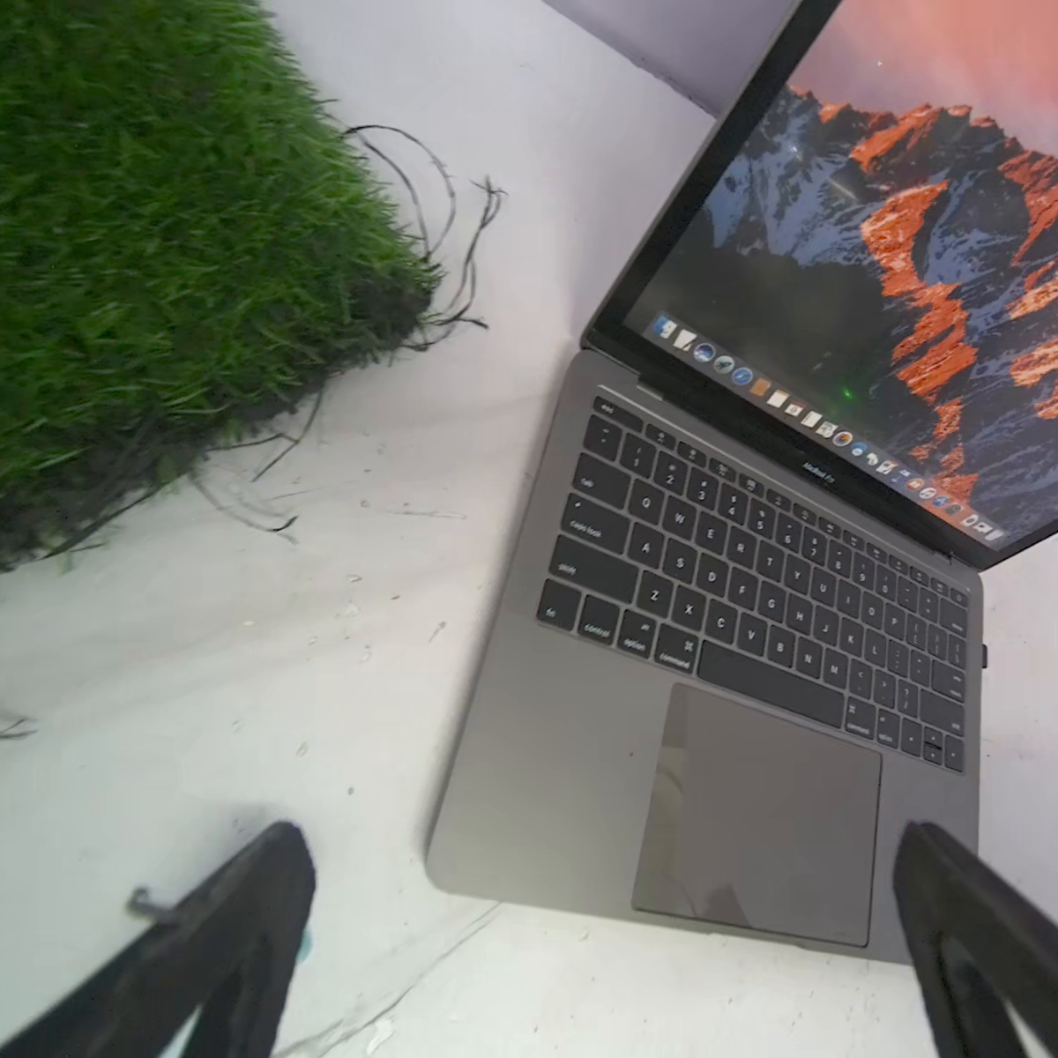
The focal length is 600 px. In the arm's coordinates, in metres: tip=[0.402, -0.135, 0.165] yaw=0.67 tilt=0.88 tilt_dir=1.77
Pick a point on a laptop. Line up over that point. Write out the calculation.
Laptop: pixel (1010, 251)
Spot straight below the gripper: (422, 774)
Offset right in the picture ≈ 0.182 m
Offset up in the picture ≈ 0.183 m
Picture right, in the arm's axes = (cos(yaw), sin(yaw)) = (cos(0.67), sin(0.67)) = (0.784, 0.621)
Picture up, in the arm's axes = (-sin(yaw), cos(yaw)) = (-0.621, 0.784)
Move = offset right × picture right + offset up × picture up = 0.182 × (0.784, 0.621) + 0.183 × (-0.621, 0.784) = (0.029, 0.256) m
New position = tip + move = (0.402, -0.135) + (0.029, 0.256) = (0.431, 0.121) m
Length of the move = √(0.029² + 0.256²) = 0.258 m
Already lined up (within 0.02 m)? 0.258 ≥ 0.02, so no
